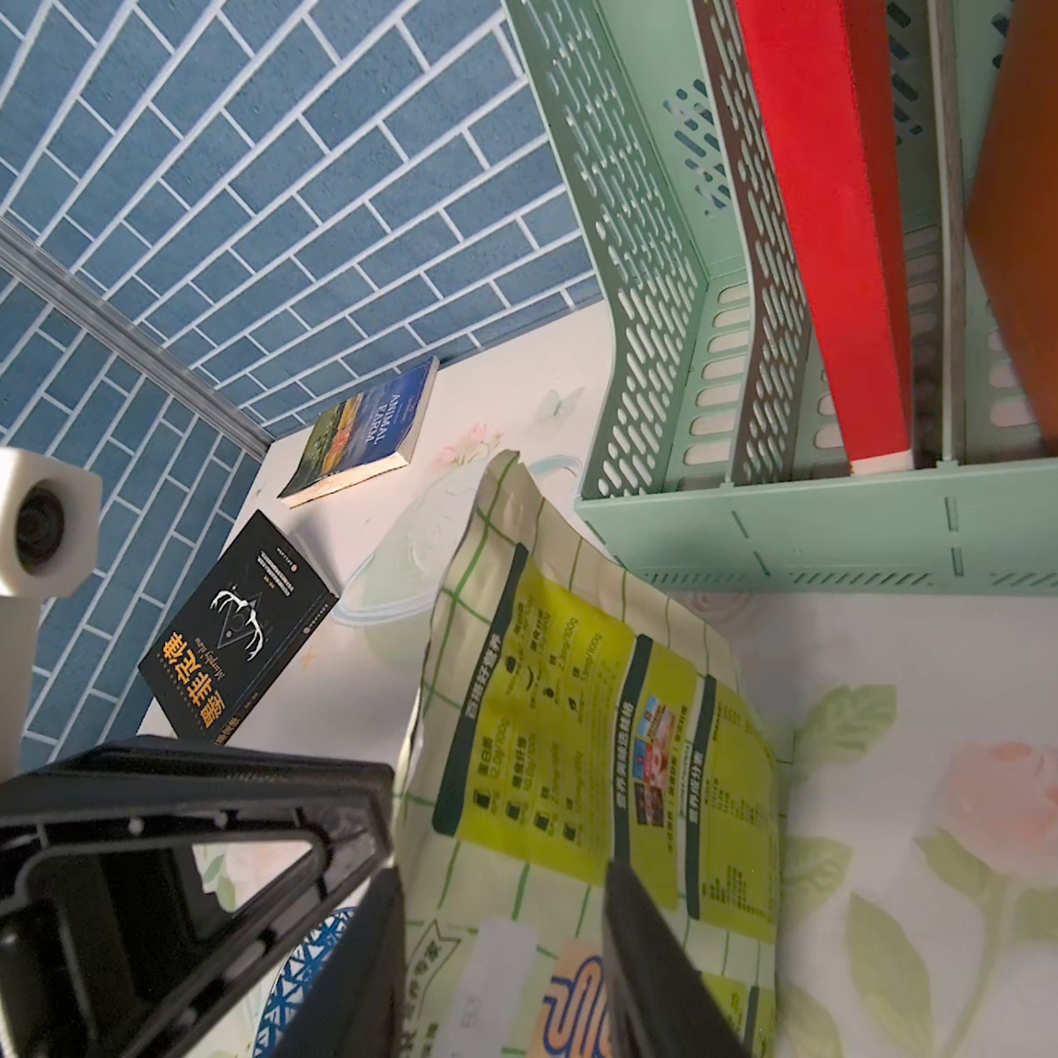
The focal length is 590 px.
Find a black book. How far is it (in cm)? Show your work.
Position in the image: (246, 622)
Edge pixels: (169, 719), (298, 552)
Size in pixels = sqrt((298 - 169)^2 + (719 - 552)^2) = 211 px
Real size ≈ 21.0 cm
Depth = focal length * real size / size in pixels = 590 * 21.0 / 211 = 58.7 cm
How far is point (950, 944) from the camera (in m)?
0.227
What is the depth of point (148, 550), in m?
0.819
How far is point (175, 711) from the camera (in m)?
0.616
